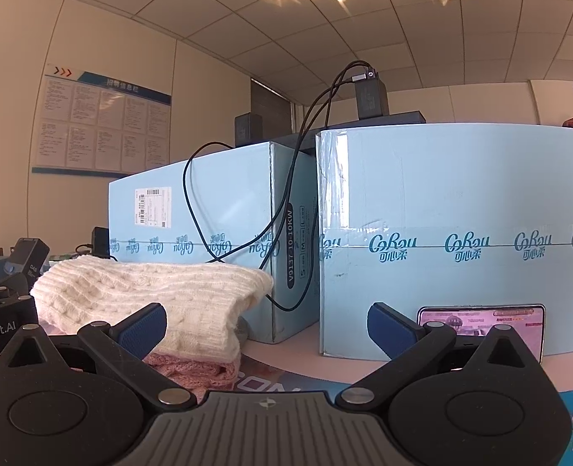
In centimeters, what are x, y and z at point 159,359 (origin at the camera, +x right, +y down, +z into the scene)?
(-10.8, 11.0, 24.0)

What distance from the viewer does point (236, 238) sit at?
0.441 metres

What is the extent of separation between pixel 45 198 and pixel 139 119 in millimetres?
1003

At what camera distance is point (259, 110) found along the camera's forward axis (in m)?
3.621

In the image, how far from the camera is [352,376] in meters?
0.311

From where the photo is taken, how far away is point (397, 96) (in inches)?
147.79

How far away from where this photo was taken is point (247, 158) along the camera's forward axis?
42.6 cm

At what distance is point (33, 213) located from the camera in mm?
1477

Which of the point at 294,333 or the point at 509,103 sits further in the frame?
the point at 509,103

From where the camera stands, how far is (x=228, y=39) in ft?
8.457

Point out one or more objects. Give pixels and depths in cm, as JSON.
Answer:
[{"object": "pink knit garment", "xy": [196, 369], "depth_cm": 25.4}]

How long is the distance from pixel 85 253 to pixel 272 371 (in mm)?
634

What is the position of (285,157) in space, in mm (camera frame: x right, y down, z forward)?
(0, -104, 425)

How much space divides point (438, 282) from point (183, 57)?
301.4 centimetres

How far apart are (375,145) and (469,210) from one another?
0.130 metres

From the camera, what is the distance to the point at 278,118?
398.4cm

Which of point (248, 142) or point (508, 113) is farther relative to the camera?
point (508, 113)

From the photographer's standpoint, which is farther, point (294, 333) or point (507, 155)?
point (294, 333)
